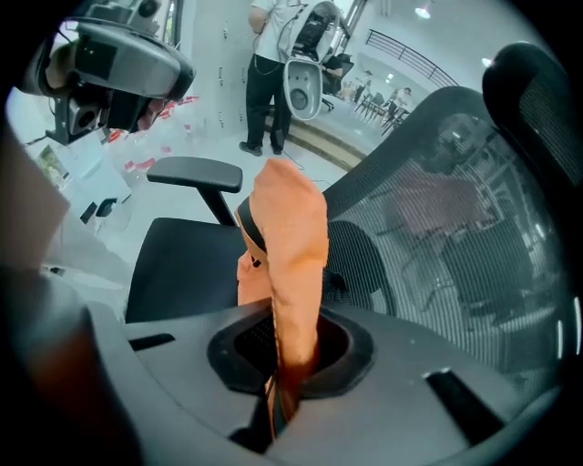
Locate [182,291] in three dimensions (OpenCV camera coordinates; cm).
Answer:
(-30.1, 17.4, 28.7)

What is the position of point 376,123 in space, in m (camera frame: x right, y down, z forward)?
(2.183, -2.771, 2.802)

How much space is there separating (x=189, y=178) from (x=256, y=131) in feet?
4.360

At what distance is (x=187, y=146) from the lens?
108.0 cm

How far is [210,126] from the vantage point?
3.755ft

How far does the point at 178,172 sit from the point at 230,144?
1.491m

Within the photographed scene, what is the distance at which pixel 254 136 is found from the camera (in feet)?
4.169

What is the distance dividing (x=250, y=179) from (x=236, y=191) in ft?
3.300

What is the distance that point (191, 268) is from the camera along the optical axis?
0.321 meters

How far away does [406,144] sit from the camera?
0.155m

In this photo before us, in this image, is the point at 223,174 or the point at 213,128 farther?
the point at 213,128

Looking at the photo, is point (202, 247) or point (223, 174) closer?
point (223, 174)

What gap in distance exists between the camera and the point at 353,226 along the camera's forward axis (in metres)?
0.207

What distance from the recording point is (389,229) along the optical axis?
16.6cm

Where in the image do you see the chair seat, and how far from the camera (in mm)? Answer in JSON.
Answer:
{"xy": [181, 265], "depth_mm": 314}

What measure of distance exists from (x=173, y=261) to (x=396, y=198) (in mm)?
529

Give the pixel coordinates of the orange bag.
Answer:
[286, 245]

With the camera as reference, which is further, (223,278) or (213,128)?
(213,128)

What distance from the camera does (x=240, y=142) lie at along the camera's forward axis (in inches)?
52.75
